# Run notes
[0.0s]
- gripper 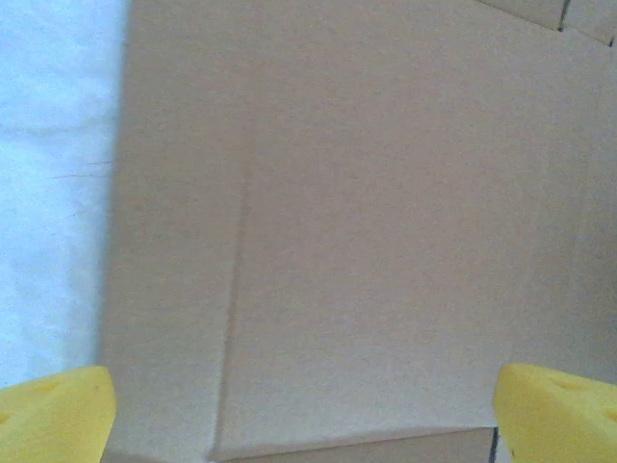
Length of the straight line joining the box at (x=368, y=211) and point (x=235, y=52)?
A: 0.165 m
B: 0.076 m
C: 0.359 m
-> B: 0.076 m
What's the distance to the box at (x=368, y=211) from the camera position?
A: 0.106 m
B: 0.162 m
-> B: 0.162 m
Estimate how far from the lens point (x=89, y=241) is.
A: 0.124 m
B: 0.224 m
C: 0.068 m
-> A: 0.124 m
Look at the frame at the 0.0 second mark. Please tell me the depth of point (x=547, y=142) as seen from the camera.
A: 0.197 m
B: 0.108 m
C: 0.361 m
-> A: 0.197 m
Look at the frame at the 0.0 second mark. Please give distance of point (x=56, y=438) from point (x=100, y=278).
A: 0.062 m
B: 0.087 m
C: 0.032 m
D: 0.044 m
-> A: 0.062 m
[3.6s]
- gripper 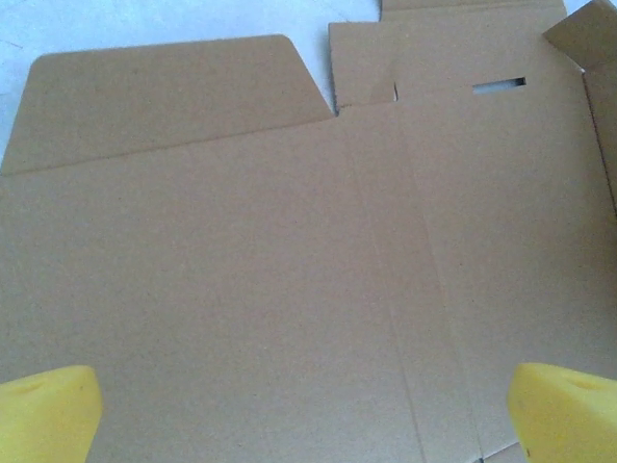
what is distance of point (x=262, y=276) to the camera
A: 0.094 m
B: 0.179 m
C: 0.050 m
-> B: 0.179 m
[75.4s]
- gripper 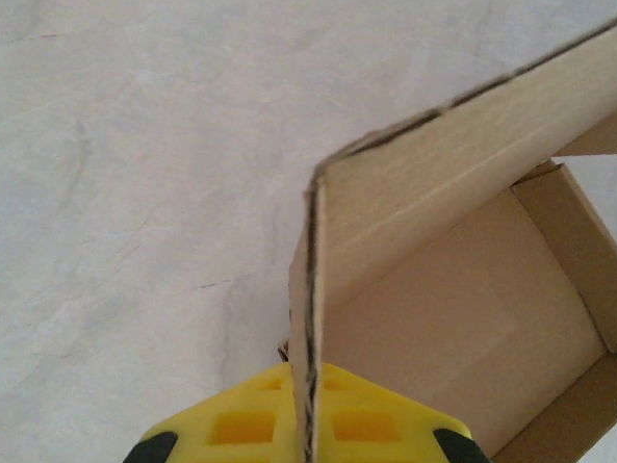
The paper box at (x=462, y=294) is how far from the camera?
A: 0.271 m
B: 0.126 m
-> A: 0.271 m
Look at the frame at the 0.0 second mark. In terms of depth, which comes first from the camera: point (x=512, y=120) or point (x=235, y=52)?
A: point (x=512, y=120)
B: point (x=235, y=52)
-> B: point (x=235, y=52)
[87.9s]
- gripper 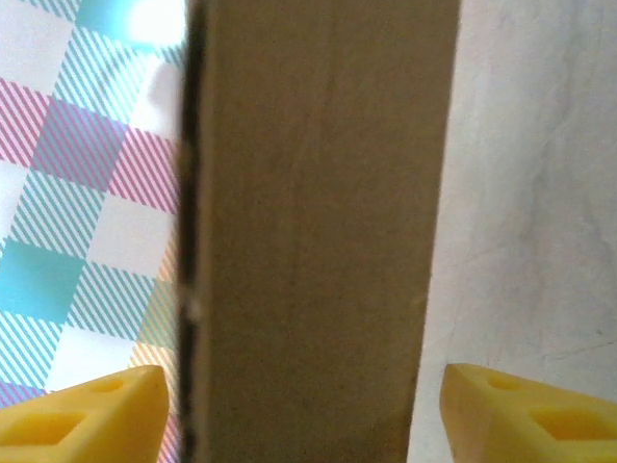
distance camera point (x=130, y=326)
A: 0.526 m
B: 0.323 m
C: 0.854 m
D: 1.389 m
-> A: 0.526 m
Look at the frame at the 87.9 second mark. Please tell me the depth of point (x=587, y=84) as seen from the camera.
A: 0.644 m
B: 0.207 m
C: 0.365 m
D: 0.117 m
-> B: 0.207 m
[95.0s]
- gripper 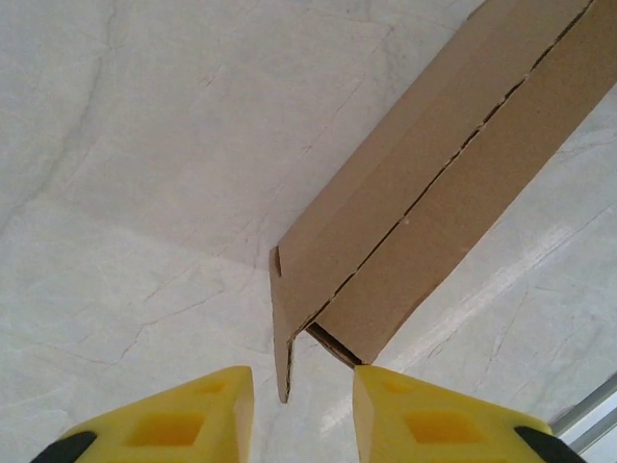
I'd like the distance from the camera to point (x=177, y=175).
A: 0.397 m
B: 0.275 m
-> B: 0.275 m
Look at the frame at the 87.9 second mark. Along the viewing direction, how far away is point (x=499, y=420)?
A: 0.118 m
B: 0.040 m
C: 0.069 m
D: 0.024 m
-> C: 0.069 m
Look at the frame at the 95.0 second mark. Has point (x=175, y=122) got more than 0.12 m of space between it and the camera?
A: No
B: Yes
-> B: Yes
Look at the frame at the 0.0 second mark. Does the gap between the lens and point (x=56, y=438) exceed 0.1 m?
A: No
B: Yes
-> A: No
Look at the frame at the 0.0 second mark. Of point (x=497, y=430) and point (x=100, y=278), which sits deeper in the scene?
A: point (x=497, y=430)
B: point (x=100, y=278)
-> A: point (x=497, y=430)
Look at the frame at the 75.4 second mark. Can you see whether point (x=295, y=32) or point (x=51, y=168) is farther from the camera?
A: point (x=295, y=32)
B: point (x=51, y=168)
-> A: point (x=295, y=32)
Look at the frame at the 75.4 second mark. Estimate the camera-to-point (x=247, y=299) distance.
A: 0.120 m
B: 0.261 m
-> B: 0.261 m
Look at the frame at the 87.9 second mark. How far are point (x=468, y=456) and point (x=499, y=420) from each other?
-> 0.018 m
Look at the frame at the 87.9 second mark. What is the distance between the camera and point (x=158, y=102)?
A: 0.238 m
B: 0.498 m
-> B: 0.498 m
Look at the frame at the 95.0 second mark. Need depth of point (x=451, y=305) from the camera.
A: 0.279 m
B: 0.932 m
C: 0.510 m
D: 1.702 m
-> A: 0.279 m
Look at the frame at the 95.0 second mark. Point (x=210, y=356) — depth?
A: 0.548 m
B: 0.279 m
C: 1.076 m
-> B: 0.279 m
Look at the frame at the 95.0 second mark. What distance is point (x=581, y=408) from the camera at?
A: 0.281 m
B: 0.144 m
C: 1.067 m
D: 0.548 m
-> A: 0.281 m
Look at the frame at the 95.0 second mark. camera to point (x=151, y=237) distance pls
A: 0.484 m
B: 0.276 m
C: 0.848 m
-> B: 0.276 m
